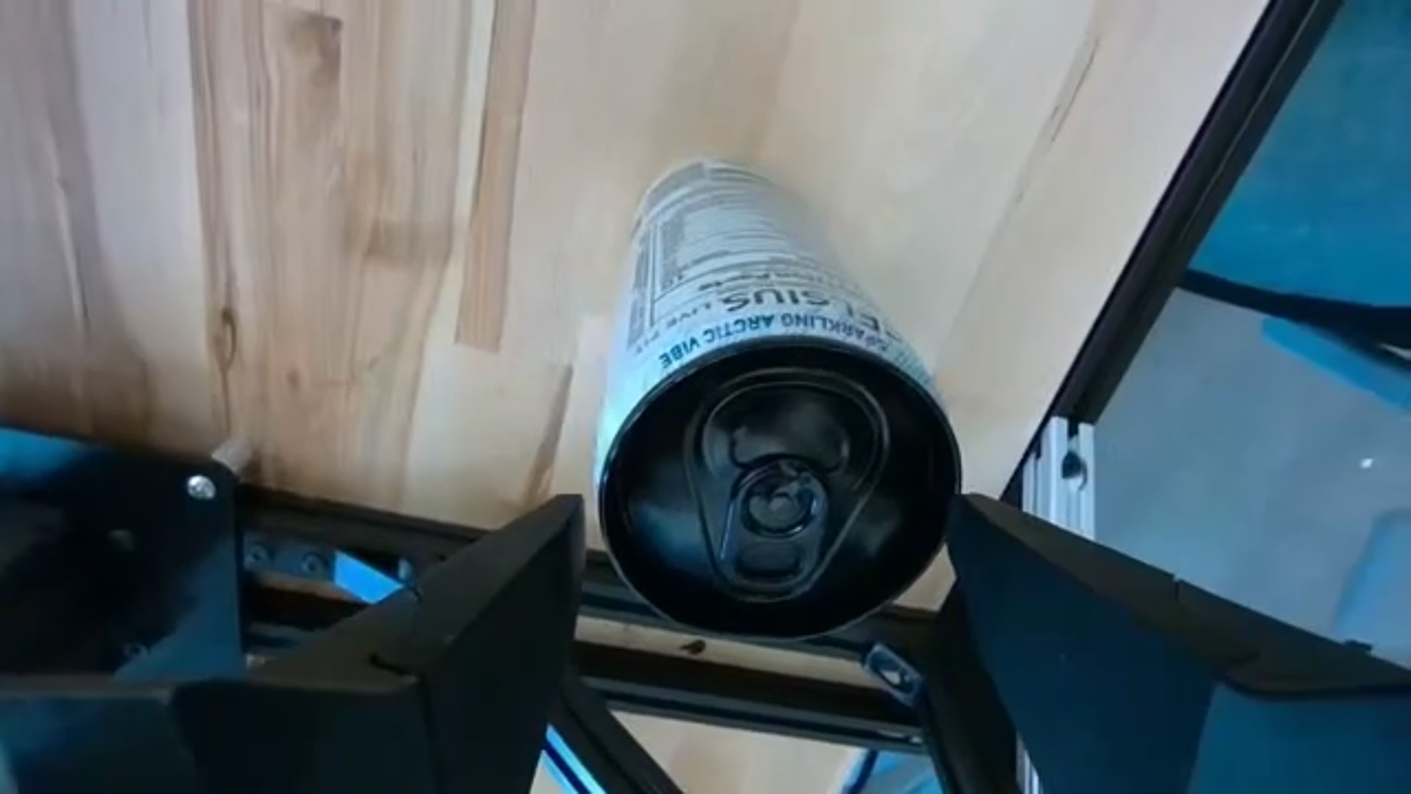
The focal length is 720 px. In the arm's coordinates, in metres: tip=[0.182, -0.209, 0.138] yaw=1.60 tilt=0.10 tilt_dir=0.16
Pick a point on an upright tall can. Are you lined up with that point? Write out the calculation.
Upright tall can: at (761, 442)
Going straight down, the gripper lands at: (776, 528)
Gap right in the image: about -0.003 m
Gap up in the image: about 0.014 m
Image right, in the arm's axes = (cos(yaw), sin(yaw)) = (cos(1.60), sin(1.60)) = (-0.029, 1.000)
Image up, in the arm's axes = (-sin(yaw), cos(yaw)) = (-1.000, -0.029)
Move = gap right * image right + gap up * image up = -0.003 * (-0.029, 1.000) + 0.014 * (-1.000, -0.029) = (-0.014, -0.003) m
Target = tip + move = (0.182, -0.209) + (-0.014, -0.003) = (0.168, -0.212) m
Length of the move = sqrt((-0.014)^2 + (-0.003)^2) = 0.014 m
Lined up (within 0.02 m)? 0.014 < 0.02, so yes
